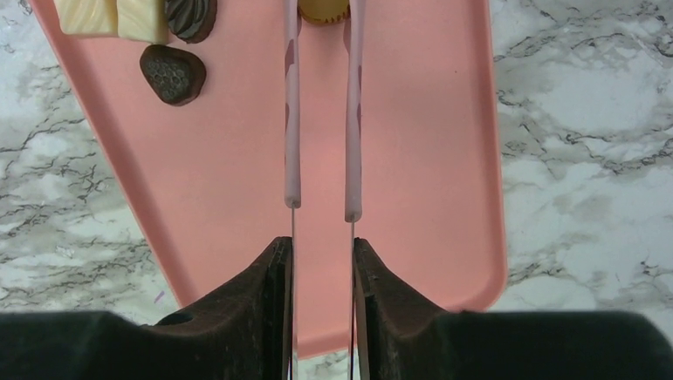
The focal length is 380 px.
Prompt: Estimate, in the real 3D scene, the distance from the pink tray seen at (x=420, y=143) to the spot at pixel (x=107, y=62). Give it in mm. Answer in a sentence.
Response: The pink tray seen at (x=420, y=143) and the spot at pixel (x=107, y=62) sit about 180 mm from each other.

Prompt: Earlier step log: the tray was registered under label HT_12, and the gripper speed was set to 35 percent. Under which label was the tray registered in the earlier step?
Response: The tray was registered under the label HT_12.

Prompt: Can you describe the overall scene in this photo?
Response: A gripper with two long, pale fingers reaches over a pink tray resting on a white surface with grey marbling. A few small items, some cream and some dark, sit toward the top left of the tray, and a round yellowish item is between the fingers at the top.

Prompt: the depth at the spot at pixel (x=107, y=62)? Give it in mm. Answer in a sentence.
Response: The distance from the camera to the spot at pixel (x=107, y=62) is 202 mm.

Prompt: Which one is farther, camera-wise: the pink tray seen at (x=420, y=143) or the point seen at (x=113, y=7)? Answer in a sentence.
Response: For the pink tray seen at (x=420, y=143) versus the point seen at (x=113, y=7), the deeper object is the pink tray.

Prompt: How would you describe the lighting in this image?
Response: The lighting is fairly dim and even, without strong glare.

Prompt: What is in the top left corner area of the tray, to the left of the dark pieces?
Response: There are pale cream-coloured pieces with ridged surfaces.

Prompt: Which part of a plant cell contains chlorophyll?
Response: The chloroplasts

Prompt: How distant is the point seen at (x=113, y=7) from the spot at pixel (x=442, y=111)? Give it in mm. Answer in a sentence.
Response: The segment joining the spot at pixel (x=442, y=111) and the point seen at (x=113, y=7) has a length of 181 mm.

